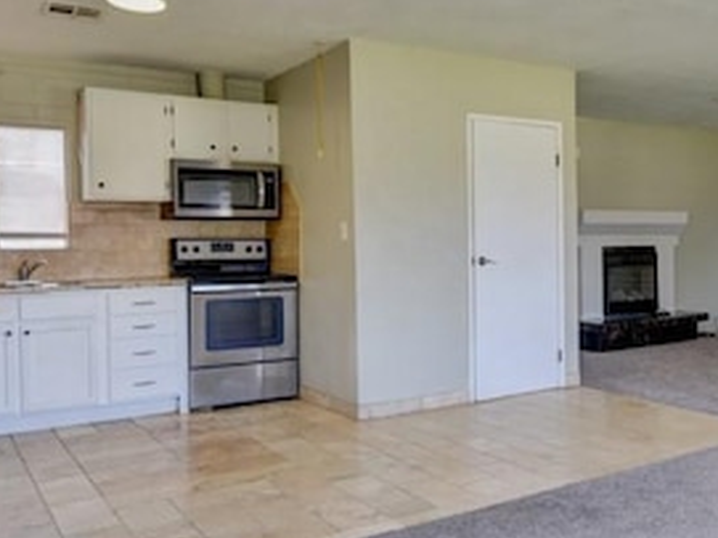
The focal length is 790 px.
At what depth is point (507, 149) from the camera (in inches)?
210

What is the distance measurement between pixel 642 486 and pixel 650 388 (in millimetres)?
2308

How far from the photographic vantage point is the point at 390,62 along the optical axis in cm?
491

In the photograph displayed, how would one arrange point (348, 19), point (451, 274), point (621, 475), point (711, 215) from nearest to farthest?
point (621, 475) → point (348, 19) → point (451, 274) → point (711, 215)

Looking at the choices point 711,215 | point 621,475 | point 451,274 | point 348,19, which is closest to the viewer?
point 621,475

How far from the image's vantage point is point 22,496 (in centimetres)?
383

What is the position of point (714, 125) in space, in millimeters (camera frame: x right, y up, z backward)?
(3920, 1576, -8154)

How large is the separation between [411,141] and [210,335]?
1816mm

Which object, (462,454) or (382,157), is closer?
(462,454)

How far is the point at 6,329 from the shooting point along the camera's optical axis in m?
4.92

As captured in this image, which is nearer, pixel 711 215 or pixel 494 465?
pixel 494 465

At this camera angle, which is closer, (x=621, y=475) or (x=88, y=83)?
(x=621, y=475)

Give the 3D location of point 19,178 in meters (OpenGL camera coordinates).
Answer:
(-2.09, 0.58, -5.47)

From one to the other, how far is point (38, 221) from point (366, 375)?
2.36m

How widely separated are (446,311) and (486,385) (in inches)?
23.8

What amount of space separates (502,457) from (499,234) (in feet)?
5.92

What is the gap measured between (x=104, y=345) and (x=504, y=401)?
8.26ft

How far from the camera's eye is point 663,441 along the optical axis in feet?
13.5

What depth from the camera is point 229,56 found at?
17.6ft

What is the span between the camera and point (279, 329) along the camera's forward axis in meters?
5.59

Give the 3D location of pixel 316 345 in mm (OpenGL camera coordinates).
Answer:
(-241, -506, -5421)

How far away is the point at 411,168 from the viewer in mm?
5012

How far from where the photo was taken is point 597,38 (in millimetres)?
4621
